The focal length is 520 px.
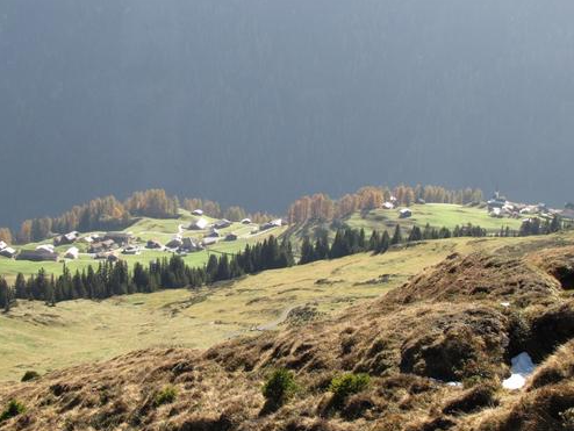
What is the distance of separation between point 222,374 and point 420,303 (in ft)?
42.8

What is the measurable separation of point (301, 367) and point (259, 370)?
11.7 ft

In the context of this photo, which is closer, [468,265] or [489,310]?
[489,310]

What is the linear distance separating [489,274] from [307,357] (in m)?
12.2

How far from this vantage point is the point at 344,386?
21576mm

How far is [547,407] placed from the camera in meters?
14.8

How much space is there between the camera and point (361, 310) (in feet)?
131

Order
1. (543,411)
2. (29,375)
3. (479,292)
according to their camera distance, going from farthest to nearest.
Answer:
(29,375)
(479,292)
(543,411)

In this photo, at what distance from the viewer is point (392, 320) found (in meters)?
28.8

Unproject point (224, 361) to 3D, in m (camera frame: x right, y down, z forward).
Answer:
(-4.22, 9.94, 34.71)

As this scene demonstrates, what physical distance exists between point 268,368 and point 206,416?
654 centimetres

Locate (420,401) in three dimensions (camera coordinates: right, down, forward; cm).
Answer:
(492, 690, 1932)

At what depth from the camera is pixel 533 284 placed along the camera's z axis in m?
27.8

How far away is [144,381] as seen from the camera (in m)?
35.2

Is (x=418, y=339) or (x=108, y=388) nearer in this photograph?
(x=418, y=339)

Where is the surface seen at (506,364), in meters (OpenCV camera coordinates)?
(8.58, 5.86, 20.71)

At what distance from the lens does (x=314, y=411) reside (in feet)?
70.1

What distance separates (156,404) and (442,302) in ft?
56.4

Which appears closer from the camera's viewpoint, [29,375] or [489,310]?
[489,310]

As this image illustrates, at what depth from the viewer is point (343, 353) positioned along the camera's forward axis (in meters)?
28.1

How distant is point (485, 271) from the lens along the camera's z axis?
33.2m

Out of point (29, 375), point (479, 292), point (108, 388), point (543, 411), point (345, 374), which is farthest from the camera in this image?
point (29, 375)

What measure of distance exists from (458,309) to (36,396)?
1314 inches
